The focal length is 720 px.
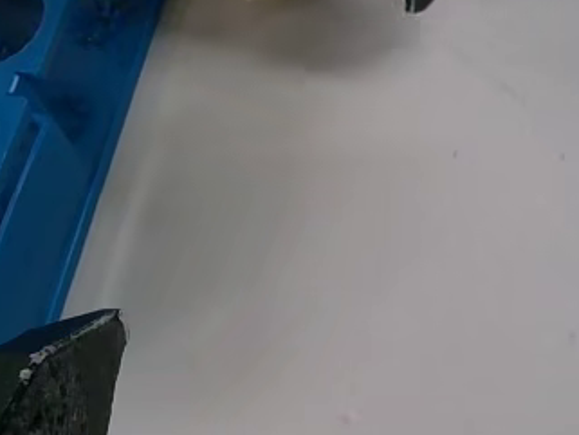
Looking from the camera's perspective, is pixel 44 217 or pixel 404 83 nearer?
pixel 44 217

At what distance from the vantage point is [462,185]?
188mm

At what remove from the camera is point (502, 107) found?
197 mm

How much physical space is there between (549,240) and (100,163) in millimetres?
122

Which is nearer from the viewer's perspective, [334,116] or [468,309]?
[468,309]

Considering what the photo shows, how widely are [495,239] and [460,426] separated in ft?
0.161

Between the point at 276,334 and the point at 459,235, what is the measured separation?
5.3 centimetres

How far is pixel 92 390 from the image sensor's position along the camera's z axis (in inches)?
3.33

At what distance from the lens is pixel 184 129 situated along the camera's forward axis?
8.21 inches

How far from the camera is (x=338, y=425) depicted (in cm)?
16.3

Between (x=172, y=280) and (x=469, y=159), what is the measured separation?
0.085 meters

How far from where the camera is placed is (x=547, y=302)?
0.170m

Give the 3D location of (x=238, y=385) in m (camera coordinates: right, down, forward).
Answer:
(-0.012, 0.041, 0.170)

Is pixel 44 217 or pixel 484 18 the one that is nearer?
pixel 44 217

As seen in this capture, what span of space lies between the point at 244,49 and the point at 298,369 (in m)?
0.100

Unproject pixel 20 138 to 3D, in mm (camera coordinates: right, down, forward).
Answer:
(-60, -18, 162)

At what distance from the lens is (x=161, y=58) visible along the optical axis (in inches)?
8.72

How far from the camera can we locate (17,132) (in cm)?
16.1

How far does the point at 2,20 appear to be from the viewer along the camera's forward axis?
0.184 meters

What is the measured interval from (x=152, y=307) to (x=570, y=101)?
4.93 inches

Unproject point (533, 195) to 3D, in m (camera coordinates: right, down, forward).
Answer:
(0.063, -0.005, 0.184)
